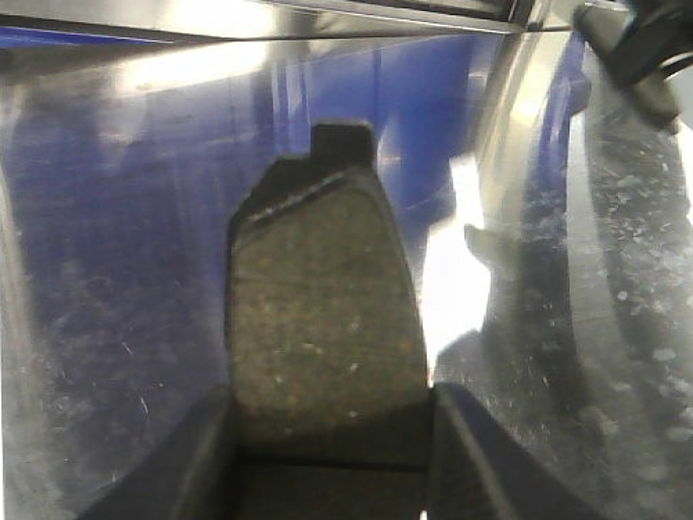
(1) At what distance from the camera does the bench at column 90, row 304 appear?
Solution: 39.5 cm.
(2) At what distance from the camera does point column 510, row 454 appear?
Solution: 9.6 cm.
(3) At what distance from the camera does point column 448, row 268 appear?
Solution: 46.7 cm.
